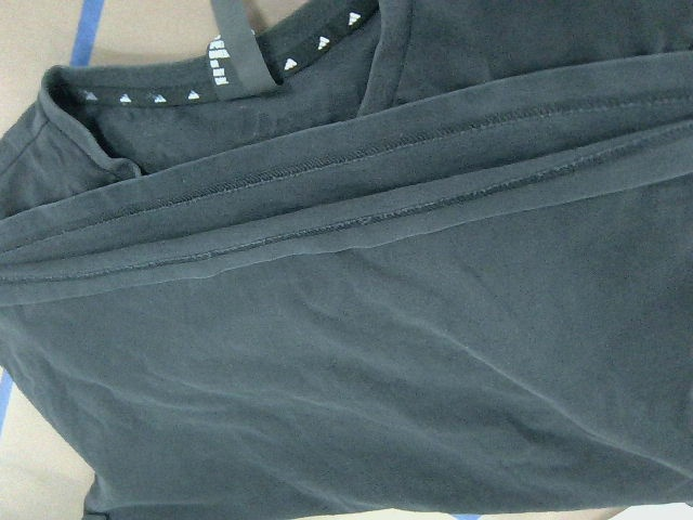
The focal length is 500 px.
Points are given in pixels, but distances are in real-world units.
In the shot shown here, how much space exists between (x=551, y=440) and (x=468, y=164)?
19.9cm

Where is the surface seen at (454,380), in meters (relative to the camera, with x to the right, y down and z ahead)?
(0.067, 0.077, 0.317)

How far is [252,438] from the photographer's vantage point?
0.377 meters

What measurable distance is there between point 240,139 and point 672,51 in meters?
0.203

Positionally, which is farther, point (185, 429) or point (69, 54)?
point (185, 429)

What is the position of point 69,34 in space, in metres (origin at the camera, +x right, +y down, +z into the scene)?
(-0.144, -0.116, 0.258)

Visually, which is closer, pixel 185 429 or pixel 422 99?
pixel 422 99

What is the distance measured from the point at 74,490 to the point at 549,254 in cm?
49.0

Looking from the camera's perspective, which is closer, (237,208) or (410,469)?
(237,208)

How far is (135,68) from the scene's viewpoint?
260 millimetres

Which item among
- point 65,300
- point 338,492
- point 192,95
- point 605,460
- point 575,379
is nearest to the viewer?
point 192,95

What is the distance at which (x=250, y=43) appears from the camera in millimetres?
239

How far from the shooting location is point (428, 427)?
335 mm

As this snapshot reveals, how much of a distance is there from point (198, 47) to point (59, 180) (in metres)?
0.125

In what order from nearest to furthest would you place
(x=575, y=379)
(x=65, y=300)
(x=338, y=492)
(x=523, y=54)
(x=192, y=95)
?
1. (x=523, y=54)
2. (x=192, y=95)
3. (x=575, y=379)
4. (x=65, y=300)
5. (x=338, y=492)

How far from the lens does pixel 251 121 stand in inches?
10.23

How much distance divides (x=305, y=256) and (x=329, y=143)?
0.068m

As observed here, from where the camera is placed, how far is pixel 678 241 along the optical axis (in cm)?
24.6

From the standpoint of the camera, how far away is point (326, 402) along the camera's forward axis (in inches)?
13.53

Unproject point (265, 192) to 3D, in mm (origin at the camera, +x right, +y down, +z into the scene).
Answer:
(-44, -36, 270)

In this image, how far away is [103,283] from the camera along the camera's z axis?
1.055ft

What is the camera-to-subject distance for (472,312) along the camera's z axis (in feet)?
0.925

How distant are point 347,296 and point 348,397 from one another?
3.26 inches
